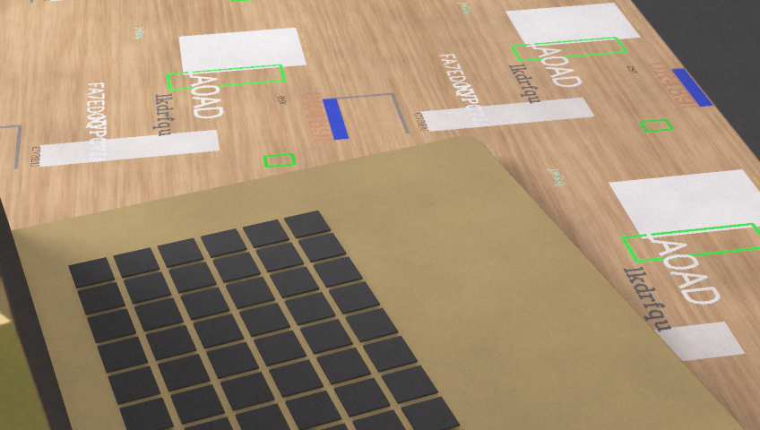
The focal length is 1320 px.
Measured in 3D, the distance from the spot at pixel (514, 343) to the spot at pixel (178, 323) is thirteen centimetres.
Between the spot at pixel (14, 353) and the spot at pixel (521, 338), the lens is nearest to the spot at pixel (14, 353).
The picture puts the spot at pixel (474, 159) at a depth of sixty-three centimetres.
